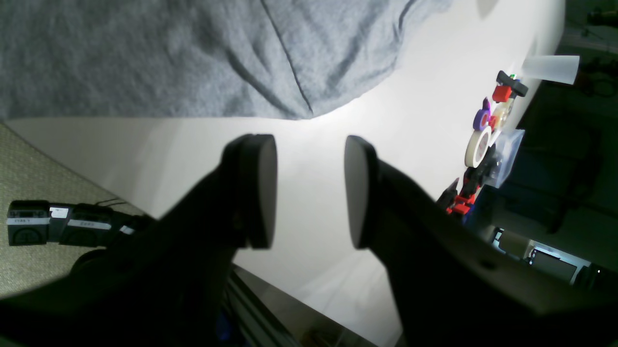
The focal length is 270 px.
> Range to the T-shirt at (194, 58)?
Around 18.7 cm.
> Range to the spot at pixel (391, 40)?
Around 33.1 cm.
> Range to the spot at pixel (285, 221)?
Around 30.8 cm.
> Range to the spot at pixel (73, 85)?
Around 14.8 cm.
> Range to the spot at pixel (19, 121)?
Around 13.8 cm.
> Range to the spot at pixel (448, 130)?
Around 56.6 cm.
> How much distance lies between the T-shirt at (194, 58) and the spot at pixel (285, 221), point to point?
Around 19.1 cm.
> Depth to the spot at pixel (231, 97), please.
Around 21.6 cm.
